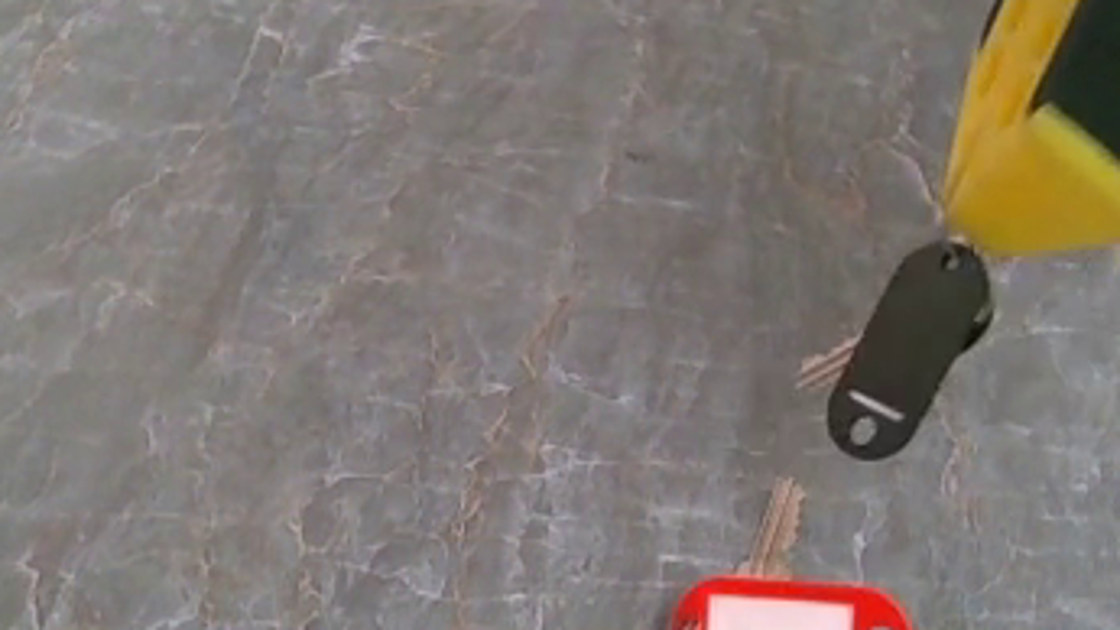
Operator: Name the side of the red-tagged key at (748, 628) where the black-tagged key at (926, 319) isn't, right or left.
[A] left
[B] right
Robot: [A]
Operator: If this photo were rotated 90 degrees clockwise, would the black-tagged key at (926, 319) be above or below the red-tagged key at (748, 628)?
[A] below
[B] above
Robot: [A]
